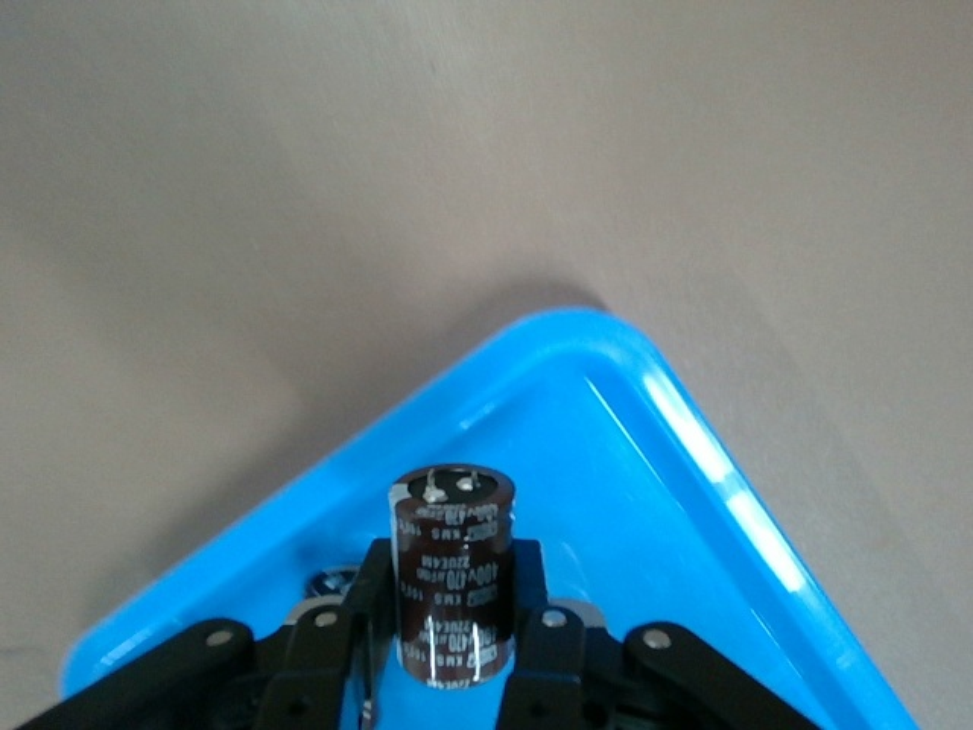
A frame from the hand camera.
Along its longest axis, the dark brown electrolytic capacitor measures five centimetres.
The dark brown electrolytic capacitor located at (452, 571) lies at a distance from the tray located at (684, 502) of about thirteen centimetres.
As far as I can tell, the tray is twenty-three centimetres from the camera.
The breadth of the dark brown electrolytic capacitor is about three centimetres.
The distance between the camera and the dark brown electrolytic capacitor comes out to thirteen centimetres.
